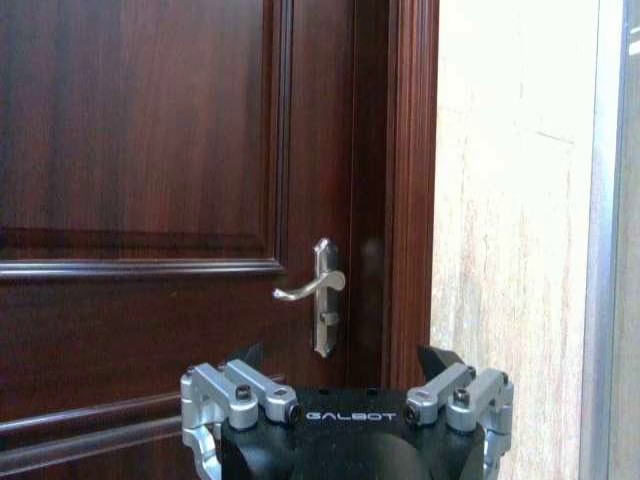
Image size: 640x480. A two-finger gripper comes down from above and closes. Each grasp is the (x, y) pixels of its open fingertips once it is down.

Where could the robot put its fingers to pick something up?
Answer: [[303, 269], [305, 300]]

